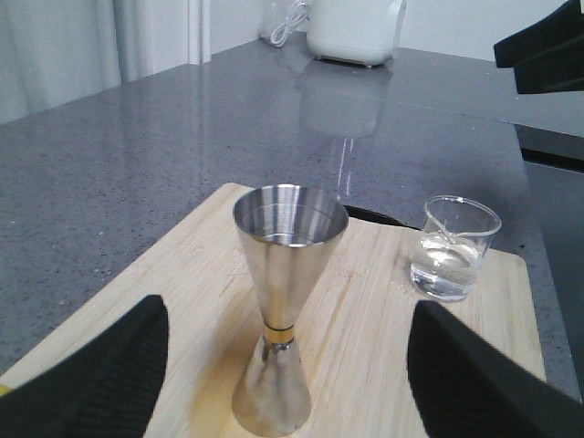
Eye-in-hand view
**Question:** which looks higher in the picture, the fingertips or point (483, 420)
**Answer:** the fingertips

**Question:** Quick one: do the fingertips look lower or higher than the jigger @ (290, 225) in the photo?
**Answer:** lower

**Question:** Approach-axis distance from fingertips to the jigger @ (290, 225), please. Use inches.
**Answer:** about 3.5 in

